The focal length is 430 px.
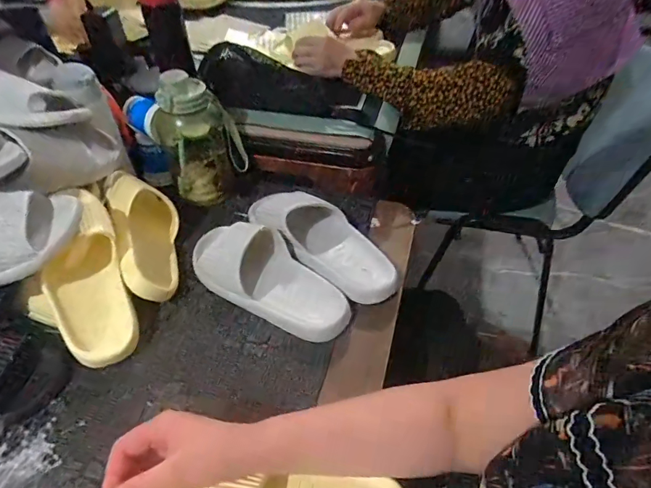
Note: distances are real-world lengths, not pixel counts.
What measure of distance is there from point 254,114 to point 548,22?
0.502 m

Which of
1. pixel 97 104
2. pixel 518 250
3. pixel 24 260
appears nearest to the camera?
pixel 24 260

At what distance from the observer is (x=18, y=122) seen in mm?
560

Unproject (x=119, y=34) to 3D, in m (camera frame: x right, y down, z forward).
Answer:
(-0.412, -0.419, 0.855)

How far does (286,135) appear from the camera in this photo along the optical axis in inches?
29.23

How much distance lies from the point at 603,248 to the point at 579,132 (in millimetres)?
887

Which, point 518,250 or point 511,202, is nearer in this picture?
point 511,202

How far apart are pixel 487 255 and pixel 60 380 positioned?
128.8cm

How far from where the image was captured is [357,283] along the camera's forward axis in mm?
601

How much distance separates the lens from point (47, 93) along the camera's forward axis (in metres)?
0.604

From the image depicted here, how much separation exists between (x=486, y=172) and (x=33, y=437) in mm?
860

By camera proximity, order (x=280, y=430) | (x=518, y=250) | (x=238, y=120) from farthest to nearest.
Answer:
(x=518, y=250) → (x=238, y=120) → (x=280, y=430)

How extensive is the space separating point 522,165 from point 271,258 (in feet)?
2.002

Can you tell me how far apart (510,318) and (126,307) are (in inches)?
49.95

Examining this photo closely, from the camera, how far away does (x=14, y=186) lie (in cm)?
54.6

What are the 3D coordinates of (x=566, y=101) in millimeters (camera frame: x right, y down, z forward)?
(447, -265, 792)

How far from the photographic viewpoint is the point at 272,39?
101.8 centimetres

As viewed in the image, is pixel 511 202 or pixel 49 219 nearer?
pixel 49 219

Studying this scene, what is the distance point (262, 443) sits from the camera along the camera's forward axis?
0.397 metres

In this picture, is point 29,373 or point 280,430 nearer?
point 280,430

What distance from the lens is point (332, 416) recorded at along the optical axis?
16.56 inches

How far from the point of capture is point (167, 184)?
0.786 meters

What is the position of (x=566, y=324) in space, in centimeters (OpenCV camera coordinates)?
(75.8, 25.3, 134.5)
